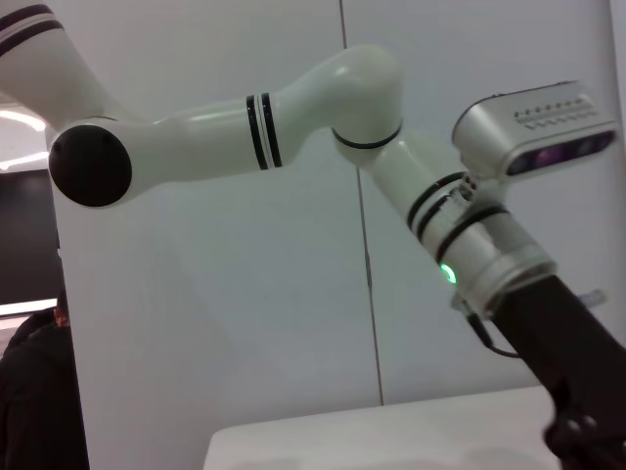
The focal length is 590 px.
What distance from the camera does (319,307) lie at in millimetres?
756

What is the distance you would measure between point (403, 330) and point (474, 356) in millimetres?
102

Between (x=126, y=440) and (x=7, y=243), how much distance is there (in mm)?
3850

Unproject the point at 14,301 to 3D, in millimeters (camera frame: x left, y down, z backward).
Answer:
(2095, 443, -4103)

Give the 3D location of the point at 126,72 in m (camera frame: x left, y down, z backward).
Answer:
(0.229, -0.194, -0.709)

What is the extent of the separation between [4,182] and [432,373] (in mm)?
4060

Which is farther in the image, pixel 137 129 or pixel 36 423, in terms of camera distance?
pixel 36 423

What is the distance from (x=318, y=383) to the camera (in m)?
0.759

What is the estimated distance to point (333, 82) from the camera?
0.420 m

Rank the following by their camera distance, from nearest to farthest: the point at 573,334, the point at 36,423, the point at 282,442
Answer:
the point at 573,334 < the point at 282,442 < the point at 36,423

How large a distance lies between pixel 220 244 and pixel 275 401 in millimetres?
212

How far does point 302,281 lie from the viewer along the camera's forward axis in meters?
0.753

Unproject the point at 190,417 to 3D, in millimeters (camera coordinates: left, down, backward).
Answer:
(161, 226, -743)

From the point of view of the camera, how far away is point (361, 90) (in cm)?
41.7

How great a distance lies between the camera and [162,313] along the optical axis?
73.4 centimetres

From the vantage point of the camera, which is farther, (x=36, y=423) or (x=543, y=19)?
(x=36, y=423)

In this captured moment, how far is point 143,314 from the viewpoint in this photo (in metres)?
0.731

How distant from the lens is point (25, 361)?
43.84 inches

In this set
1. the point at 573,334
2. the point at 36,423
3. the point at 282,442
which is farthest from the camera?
the point at 36,423

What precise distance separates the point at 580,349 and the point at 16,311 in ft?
14.317

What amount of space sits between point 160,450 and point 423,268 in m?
0.401

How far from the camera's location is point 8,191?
4082 millimetres

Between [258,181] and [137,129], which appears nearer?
[137,129]
